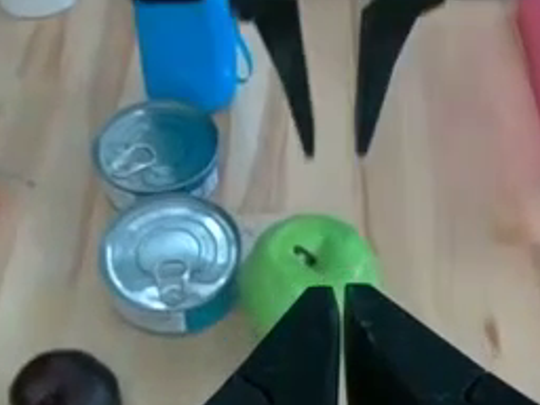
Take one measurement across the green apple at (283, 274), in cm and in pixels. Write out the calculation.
Real span ≈ 7.6 cm
Endpoints: (238, 291), (367, 243)
Span in the image = √((367 - 238)² + (291 - 243)²) = 138 px
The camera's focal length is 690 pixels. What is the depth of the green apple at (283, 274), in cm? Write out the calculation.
Depth = focal length × real span / span in the image = 690 × 7.6 / 138 = 38.0 cm
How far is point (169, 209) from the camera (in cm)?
42.5
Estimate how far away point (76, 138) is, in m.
0.510
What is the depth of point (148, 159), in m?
0.460
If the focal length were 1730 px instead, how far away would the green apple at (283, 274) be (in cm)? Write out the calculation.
Depth = focal length × real span / span in the image = 1730 × 7.6 / 138 = 95.3 cm
